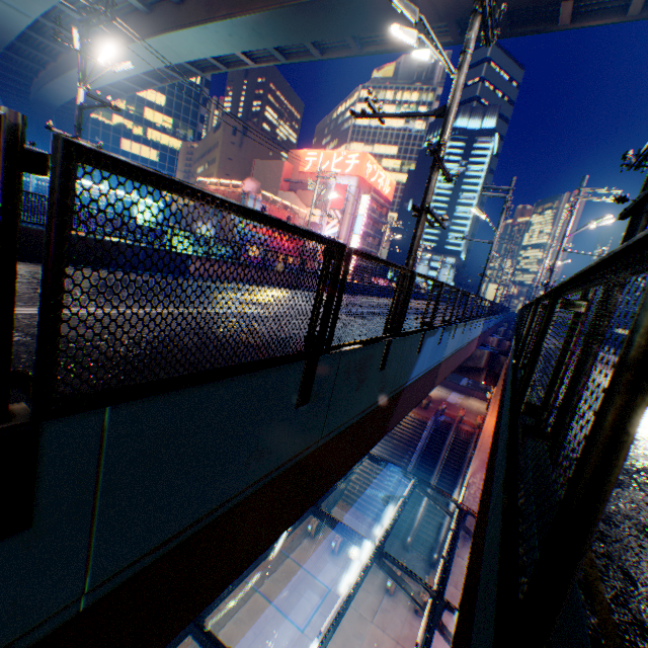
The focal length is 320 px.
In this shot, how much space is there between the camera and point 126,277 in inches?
547

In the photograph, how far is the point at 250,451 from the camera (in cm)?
306

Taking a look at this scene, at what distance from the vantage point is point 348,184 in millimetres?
56188

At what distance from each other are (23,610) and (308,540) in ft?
83.2

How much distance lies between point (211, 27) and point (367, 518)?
110 feet

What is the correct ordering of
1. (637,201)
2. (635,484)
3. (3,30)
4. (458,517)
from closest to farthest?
(637,201)
(635,484)
(458,517)
(3,30)

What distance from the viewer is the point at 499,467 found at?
4008 mm

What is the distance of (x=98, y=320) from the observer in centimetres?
151

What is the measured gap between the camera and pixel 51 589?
180 centimetres

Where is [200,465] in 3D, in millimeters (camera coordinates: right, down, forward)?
(-963, 1106, 2537)

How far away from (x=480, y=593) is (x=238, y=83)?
9854 cm

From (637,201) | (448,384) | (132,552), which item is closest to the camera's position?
(132,552)

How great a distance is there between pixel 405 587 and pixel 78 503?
16.9m

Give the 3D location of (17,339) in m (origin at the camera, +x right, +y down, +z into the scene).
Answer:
(-5.22, 0.27, 5.52)

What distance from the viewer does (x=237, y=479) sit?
3.01m

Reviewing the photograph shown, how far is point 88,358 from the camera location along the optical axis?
17.7 feet

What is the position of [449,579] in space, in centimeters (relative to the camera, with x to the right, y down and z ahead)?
(864, 1766, 2238)

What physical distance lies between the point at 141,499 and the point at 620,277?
109 inches

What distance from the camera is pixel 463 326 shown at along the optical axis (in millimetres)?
14141

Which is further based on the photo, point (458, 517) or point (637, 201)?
point (458, 517)

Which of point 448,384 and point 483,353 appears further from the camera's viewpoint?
point 448,384

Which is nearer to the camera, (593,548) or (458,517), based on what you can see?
(593,548)

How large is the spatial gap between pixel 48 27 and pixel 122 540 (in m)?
35.0
